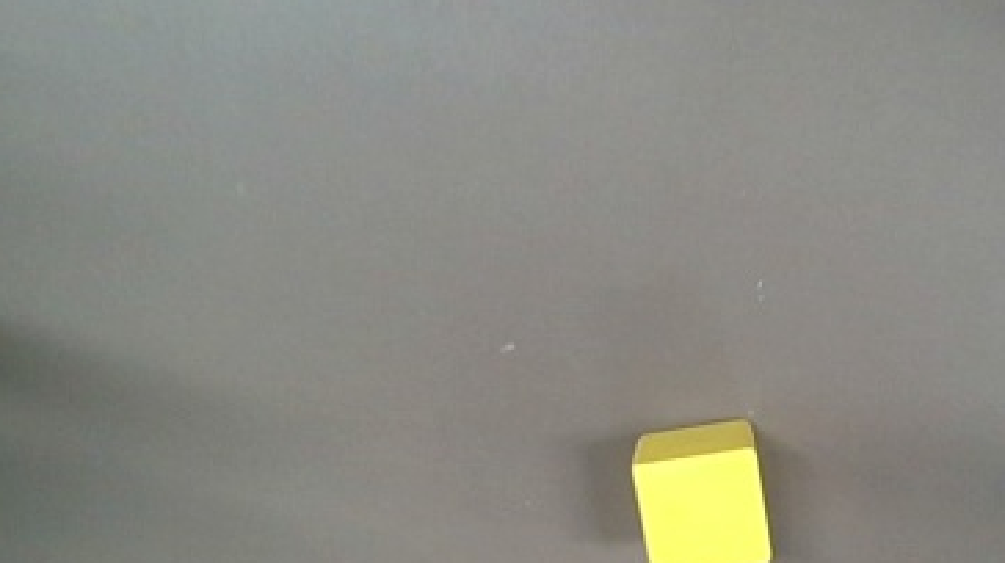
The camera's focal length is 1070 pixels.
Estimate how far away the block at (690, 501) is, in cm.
43.0
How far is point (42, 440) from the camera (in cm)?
48.3
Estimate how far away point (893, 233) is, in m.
0.446
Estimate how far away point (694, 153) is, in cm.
44.2
